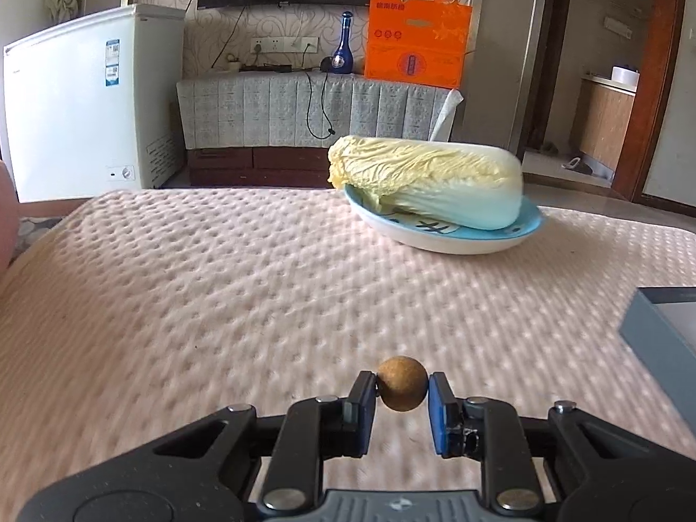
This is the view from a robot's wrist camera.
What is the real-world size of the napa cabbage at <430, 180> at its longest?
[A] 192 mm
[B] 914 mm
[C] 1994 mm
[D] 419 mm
A
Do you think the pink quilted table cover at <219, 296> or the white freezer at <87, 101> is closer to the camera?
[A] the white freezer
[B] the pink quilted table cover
B
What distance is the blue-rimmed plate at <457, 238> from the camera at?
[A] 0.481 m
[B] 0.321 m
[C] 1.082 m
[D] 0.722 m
B
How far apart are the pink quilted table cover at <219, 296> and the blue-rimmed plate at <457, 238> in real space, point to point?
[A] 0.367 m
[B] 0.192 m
B
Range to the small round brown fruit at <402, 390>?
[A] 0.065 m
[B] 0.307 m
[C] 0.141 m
C
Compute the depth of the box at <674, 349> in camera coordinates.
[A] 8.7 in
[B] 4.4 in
A
